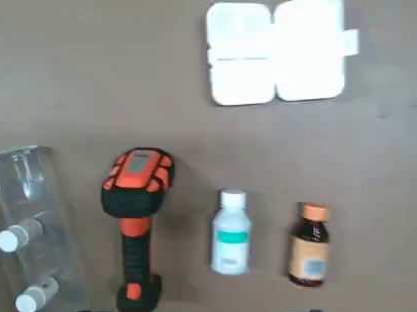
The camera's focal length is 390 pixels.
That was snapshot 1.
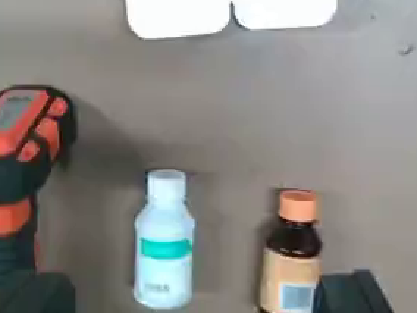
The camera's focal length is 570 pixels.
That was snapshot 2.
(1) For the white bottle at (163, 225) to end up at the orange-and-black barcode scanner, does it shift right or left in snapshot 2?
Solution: left
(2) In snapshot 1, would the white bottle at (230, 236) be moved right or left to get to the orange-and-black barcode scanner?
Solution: left
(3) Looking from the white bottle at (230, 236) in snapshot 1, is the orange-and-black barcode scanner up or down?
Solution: up
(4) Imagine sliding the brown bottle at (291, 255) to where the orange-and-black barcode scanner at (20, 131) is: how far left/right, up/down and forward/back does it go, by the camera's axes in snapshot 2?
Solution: left 0.186 m, up 0.092 m and back 0.036 m
